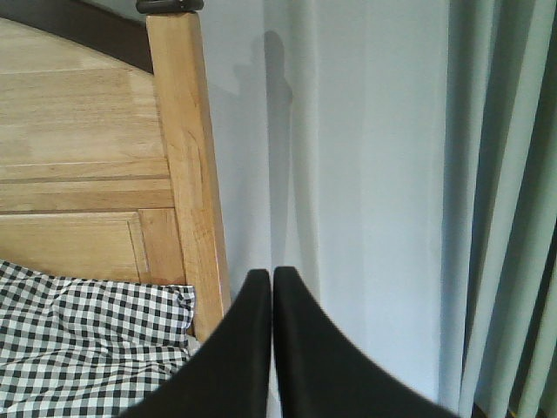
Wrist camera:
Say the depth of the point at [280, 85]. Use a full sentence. The scene depth at the point at [280, 85] is 73.1 centimetres.
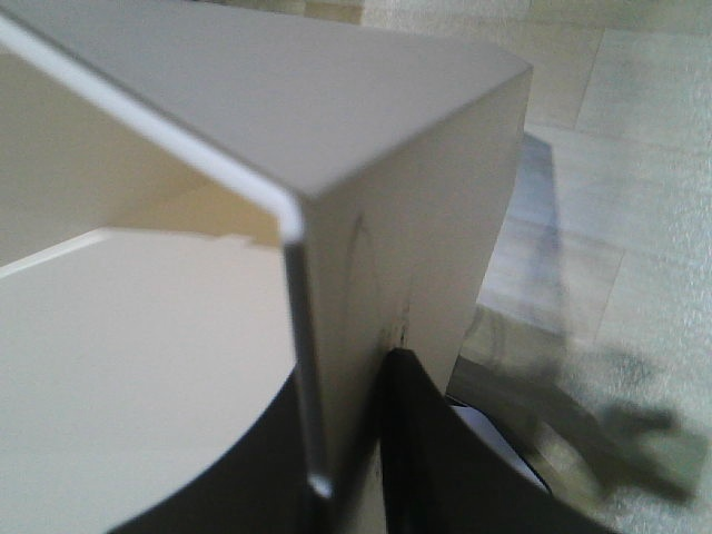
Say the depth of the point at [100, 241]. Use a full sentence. The scene depth at the point at [100, 241] is 40.0 centimetres.
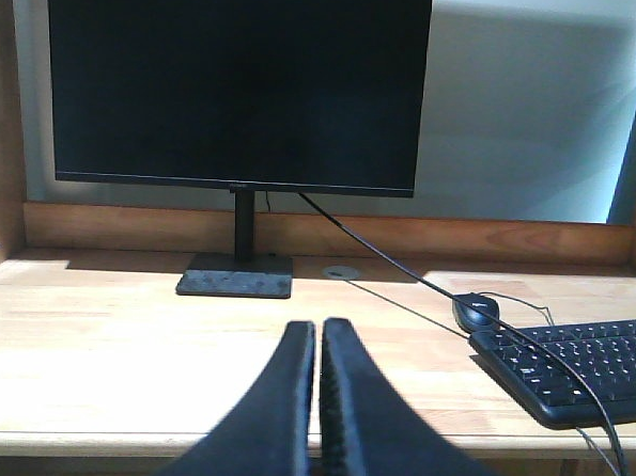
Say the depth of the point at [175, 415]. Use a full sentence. The scene depth at the point at [175, 415] is 51.2 centimetres.
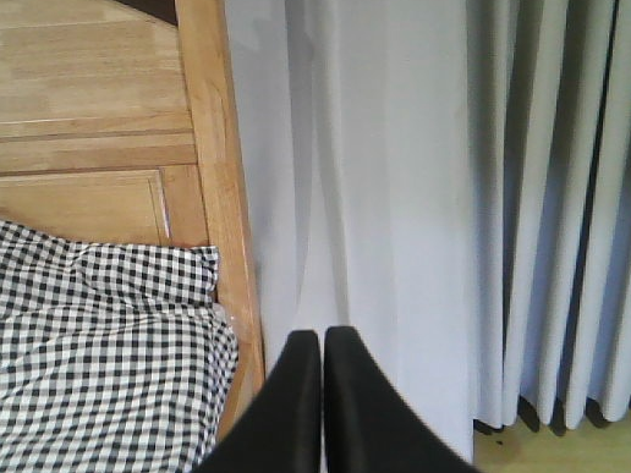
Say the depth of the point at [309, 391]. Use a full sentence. The scene depth at the point at [309, 391] is 9.3 centimetres.
